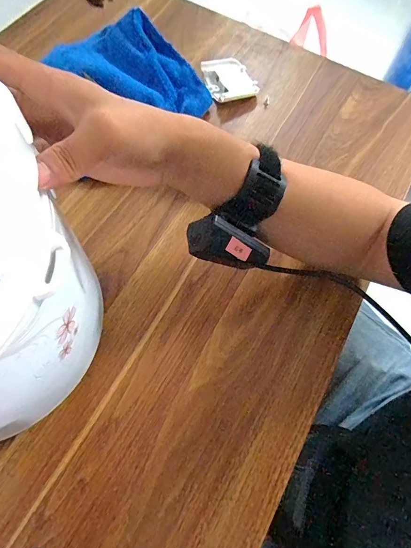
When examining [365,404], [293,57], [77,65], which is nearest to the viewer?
[77,65]

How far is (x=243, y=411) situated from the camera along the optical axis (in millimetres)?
329

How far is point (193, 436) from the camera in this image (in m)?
0.318

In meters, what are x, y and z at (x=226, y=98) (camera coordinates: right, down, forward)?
(0.028, -0.233, 0.477)

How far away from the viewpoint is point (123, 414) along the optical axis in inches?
12.66

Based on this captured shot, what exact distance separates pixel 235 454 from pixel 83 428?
5.37 inches

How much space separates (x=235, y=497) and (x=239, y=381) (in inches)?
3.77

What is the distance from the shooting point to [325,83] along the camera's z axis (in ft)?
1.650

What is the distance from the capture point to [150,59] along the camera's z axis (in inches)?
16.80

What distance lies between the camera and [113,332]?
0.351 meters

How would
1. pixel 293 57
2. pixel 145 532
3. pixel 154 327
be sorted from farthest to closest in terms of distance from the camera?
pixel 293 57
pixel 154 327
pixel 145 532

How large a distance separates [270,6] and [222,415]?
4.961ft

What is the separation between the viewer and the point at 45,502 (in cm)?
29.4

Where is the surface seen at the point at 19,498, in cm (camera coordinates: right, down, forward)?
(-15.3, 18.5, 29.3)

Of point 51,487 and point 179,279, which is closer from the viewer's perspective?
point 51,487

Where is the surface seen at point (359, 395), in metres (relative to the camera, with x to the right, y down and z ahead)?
(0.206, 0.163, 0.475)

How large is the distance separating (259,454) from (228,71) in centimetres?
47.3

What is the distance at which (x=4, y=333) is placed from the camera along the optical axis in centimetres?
17.5

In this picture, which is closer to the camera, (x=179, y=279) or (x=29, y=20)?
(x=179, y=279)

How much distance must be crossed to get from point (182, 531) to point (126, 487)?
5.8 centimetres

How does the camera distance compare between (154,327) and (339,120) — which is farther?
(339,120)

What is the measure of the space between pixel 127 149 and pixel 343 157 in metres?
0.339

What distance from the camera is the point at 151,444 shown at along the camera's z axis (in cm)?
31.4
